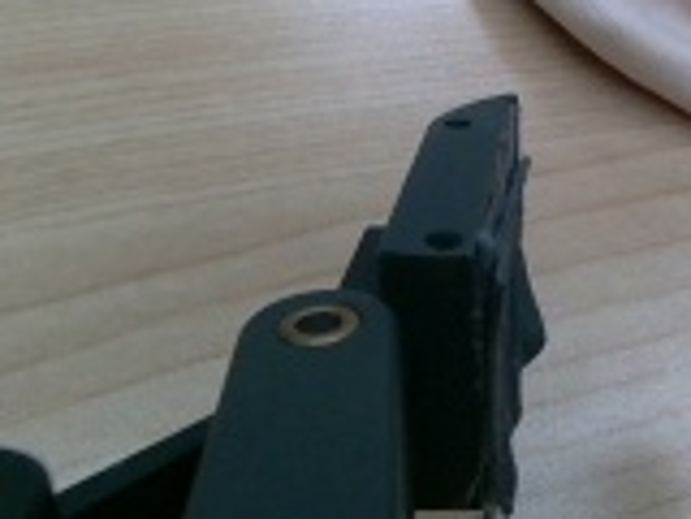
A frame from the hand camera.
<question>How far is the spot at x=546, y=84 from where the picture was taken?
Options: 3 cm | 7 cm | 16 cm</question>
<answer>16 cm</answer>
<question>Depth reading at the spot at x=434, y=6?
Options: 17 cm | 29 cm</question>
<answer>17 cm</answer>
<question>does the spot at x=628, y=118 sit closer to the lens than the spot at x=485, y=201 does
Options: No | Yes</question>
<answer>No</answer>
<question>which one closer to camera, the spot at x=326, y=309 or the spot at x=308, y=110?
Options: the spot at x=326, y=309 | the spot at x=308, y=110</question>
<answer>the spot at x=326, y=309</answer>
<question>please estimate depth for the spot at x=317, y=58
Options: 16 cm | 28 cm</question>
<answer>16 cm</answer>
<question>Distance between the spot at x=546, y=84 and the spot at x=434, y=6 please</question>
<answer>3 cm.</answer>
